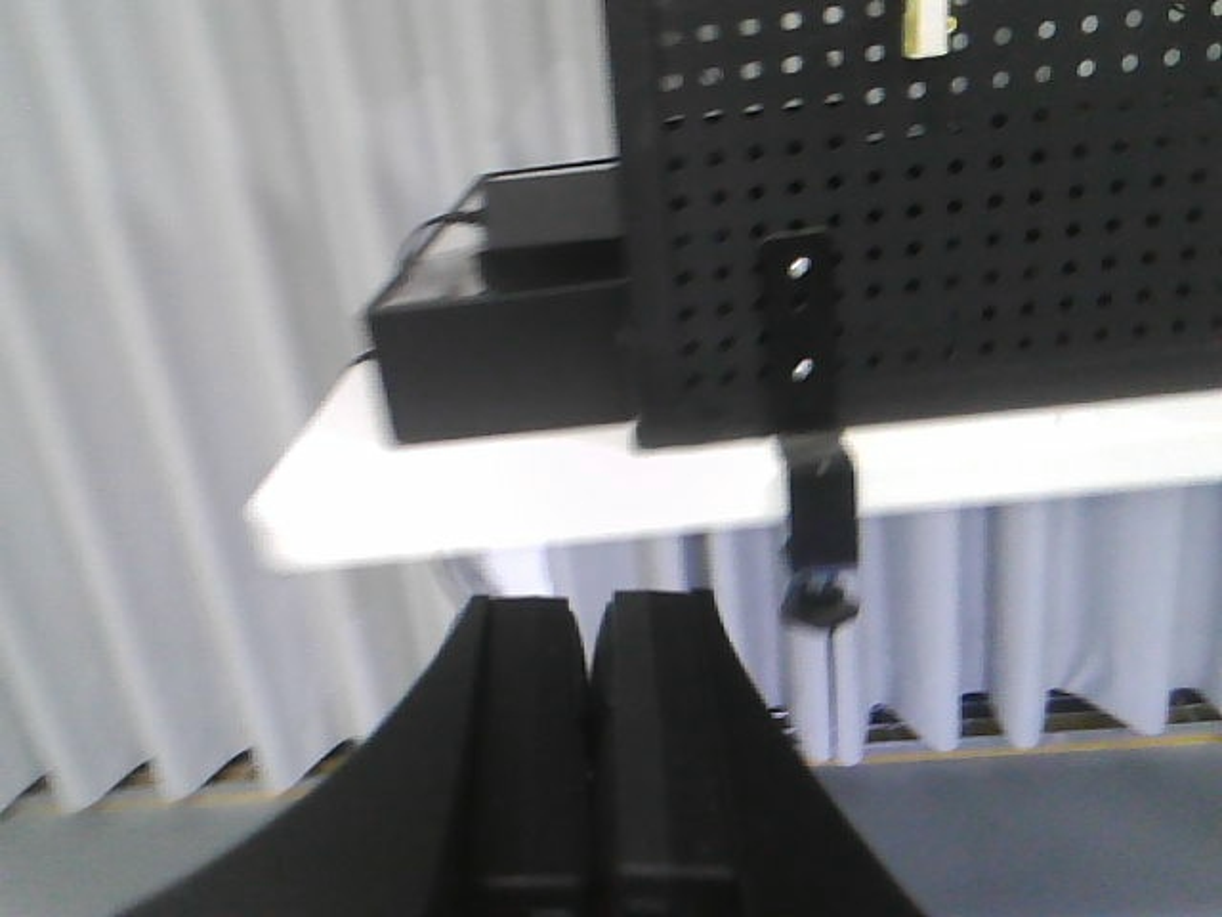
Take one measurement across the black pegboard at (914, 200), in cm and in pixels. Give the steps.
Real span ≈ 14.9 cm
Edges: (914, 62), (914, 415)
Apparent span = 415 − 62 = 353 px
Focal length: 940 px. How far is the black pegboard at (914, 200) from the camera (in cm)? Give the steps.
Depth = focal length × real span ÷ apparent span = 940 × 14.9 ÷ 353 = 39.7 cm
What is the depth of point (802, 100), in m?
0.383
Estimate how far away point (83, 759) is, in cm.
142.3
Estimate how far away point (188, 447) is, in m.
1.234
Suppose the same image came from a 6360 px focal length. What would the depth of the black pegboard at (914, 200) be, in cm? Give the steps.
Depth = focal length × real span ÷ apparent span = 6360 × 14.9 ÷ 353 = 268.5 cm
